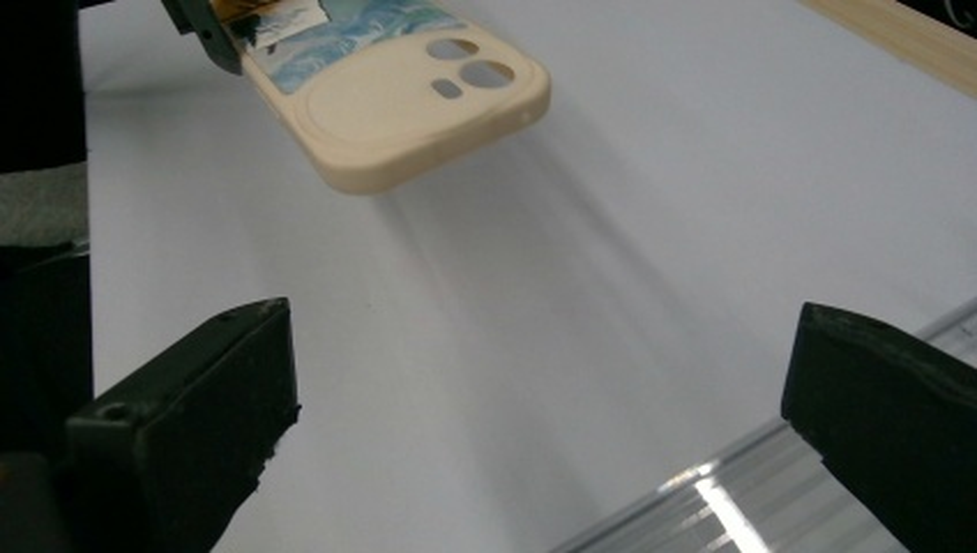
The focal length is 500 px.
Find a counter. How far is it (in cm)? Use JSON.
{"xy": [519, 321], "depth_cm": 23.8}
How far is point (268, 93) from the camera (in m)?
0.165
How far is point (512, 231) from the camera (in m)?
0.269
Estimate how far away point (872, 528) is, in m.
0.177
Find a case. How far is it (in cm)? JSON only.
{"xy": [404, 109], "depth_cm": 15.2}
